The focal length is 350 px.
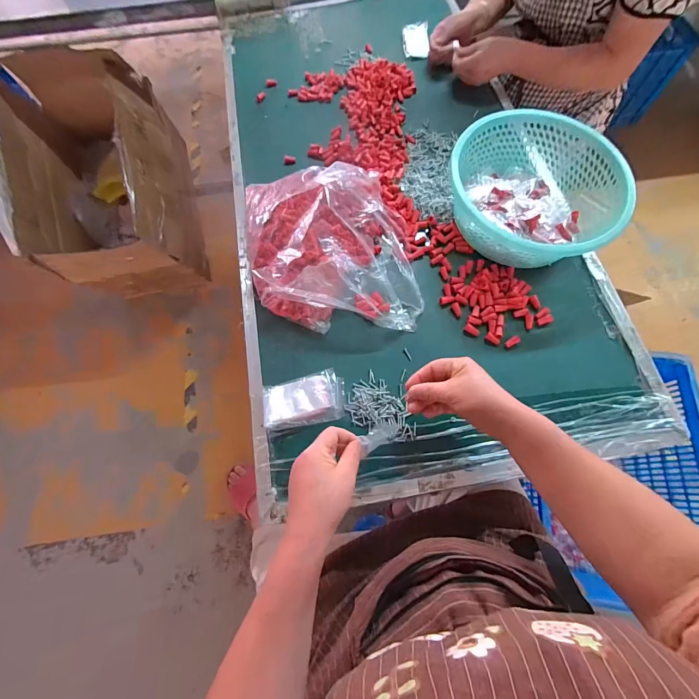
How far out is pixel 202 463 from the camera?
1230mm

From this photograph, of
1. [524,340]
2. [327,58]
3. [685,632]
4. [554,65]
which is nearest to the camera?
[685,632]

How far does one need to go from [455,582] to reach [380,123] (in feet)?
2.63

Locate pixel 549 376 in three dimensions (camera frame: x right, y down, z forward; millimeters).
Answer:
(302, 40, 537)

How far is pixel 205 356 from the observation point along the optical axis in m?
1.38

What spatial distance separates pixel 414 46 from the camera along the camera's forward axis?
0.83 m

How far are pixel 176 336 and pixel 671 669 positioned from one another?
5.374 ft

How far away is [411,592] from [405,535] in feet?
0.60

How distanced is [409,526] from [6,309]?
187.4 centimetres

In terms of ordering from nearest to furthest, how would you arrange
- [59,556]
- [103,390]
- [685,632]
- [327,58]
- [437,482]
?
[685,632]
[437,482]
[327,58]
[59,556]
[103,390]

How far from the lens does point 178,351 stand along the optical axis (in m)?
1.53

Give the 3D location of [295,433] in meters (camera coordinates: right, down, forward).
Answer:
(-0.080, 0.122, 0.515)

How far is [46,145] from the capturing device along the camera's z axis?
1.22 metres

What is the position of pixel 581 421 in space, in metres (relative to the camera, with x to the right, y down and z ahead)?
(0.331, 0.102, 0.509)

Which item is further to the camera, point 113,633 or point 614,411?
point 113,633

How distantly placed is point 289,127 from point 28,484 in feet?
4.70

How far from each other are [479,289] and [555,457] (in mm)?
304

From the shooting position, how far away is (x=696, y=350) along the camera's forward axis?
1356 millimetres

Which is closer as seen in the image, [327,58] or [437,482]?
[437,482]

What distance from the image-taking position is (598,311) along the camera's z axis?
568 millimetres

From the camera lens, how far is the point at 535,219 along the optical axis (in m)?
0.58

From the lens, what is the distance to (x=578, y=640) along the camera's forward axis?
21.4 centimetres

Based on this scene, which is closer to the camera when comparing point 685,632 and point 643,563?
point 685,632
